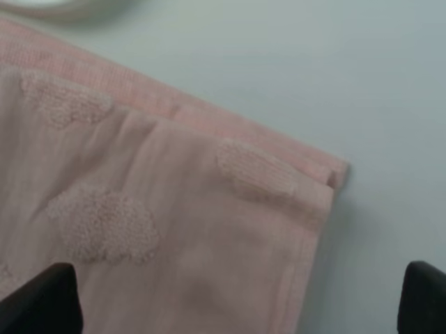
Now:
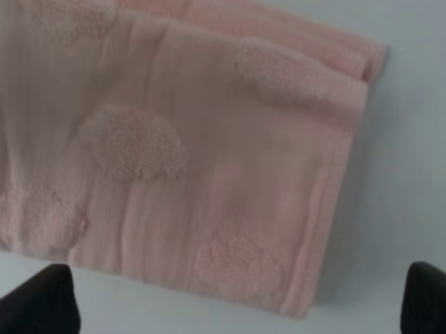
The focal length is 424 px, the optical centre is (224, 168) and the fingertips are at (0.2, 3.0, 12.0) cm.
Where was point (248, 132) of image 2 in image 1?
[220, 222]
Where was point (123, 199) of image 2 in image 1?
[81, 280]
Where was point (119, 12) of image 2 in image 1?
[114, 106]
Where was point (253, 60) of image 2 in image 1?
[232, 156]
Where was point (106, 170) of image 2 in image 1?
[69, 247]
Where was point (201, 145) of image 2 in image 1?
[172, 230]
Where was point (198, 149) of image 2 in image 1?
[168, 234]
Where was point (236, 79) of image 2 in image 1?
[214, 172]
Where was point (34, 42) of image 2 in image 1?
[26, 121]
